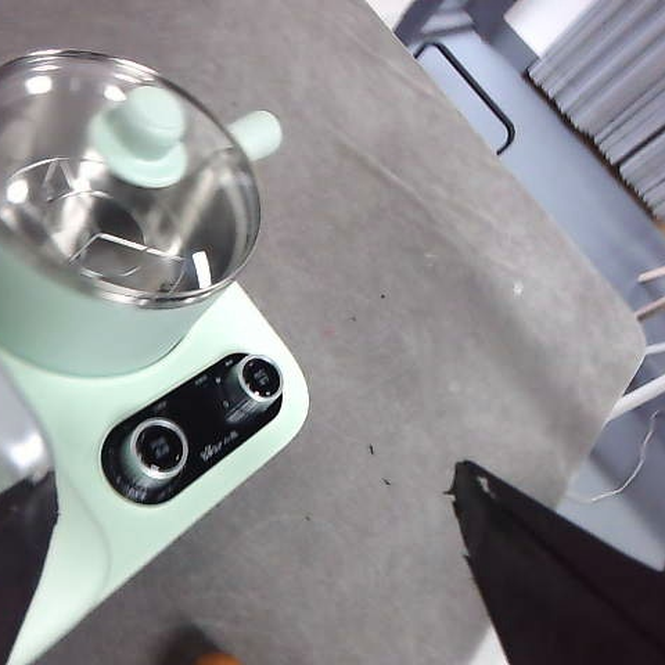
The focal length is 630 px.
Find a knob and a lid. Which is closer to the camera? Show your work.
Knob: pixel (155, 449), depth ≈ 33.4 cm
Lid: pixel (155, 166), depth ≈ 30.4 cm
Comparison: 30.4 < 33.4
Closer: lid
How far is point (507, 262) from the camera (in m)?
0.734
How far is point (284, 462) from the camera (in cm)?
46.1
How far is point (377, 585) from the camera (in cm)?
44.7
